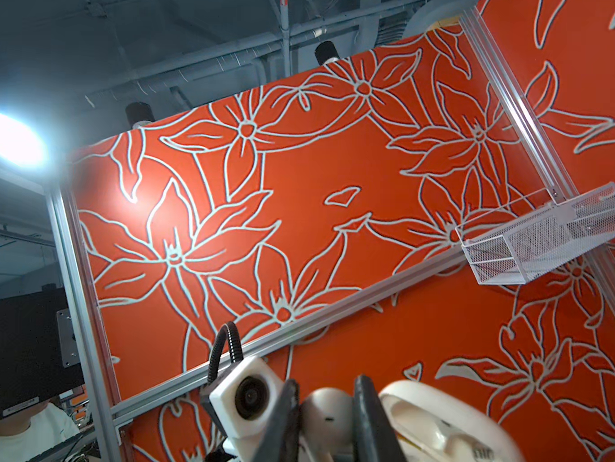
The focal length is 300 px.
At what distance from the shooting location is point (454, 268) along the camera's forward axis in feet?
2.127

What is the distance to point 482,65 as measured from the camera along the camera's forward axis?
0.749 metres

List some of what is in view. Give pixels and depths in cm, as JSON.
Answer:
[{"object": "open case", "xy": [452, 440], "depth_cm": 10.9}]

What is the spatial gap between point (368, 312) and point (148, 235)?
481 millimetres

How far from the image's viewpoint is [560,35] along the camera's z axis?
0.570m

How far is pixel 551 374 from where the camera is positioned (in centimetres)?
61.0

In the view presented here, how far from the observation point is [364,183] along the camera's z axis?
26.80 inches

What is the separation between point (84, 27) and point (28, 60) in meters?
0.467

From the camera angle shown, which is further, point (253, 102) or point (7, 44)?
point (7, 44)

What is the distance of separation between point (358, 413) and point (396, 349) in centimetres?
59.5

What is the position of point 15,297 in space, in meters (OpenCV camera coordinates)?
(-0.609, 0.129, 0.680)

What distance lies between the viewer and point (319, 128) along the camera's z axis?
2.312ft

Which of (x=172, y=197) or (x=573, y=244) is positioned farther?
(x=172, y=197)

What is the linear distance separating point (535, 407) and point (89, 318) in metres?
0.889

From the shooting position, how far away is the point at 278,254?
64.7cm

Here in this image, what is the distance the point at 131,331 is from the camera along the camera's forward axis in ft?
2.019

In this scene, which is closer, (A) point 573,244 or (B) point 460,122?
(A) point 573,244

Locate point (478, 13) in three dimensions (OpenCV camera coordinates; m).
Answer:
(0.447, -0.530, 0.738)
